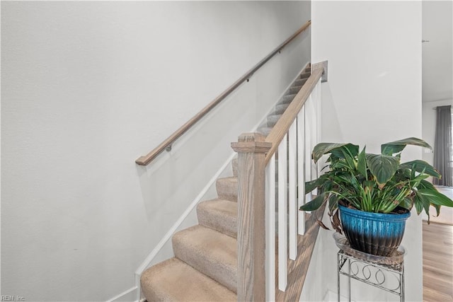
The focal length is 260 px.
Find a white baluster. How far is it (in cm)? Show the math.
Position in the image: (282, 216)
Edge pixels: (282, 290), (285, 134)
Size in the image = sqrt((285 - 282)^2 + (290 - 134)^2) = 156 px
Physical size ≈ 71.7 cm
Depth = focal length * physical size / size in the image = 260 * 71.7 / 156 = 119.5 cm
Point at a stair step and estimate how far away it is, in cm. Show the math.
Position in the image: (209, 254)
Edge pixels: (178, 232), (237, 274)
Size in the image = sqrt((237 - 178)^2 + (274 - 232)^2) = 72 px
Physical size ≈ 47.5 cm
Depth = focal length * physical size / size in the image = 260 * 47.5 / 72 = 171.5 cm
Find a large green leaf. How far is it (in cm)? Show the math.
Position in the image: (402, 145)
Edge pixels: (381, 149), (425, 141)
Size in the image = sqrt((425 - 381)^2 + (149 - 141)^2) = 45 px
Physical size ≈ 21.0 cm
Depth = focal length * physical size / size in the image = 260 * 21.0 / 45 = 121.3 cm
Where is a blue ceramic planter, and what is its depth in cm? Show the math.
Position in the image: (373, 230)
Edge pixels: (341, 224), (402, 235)
Size in the image = sqrt((402 - 341)^2 + (235 - 224)^2) = 62 px
Physical size ≈ 27.4 cm
Depth = focal length * physical size / size in the image = 260 * 27.4 / 62 = 114.9 cm
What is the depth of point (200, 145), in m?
2.177
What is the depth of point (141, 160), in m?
1.706
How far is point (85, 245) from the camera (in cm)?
149.4
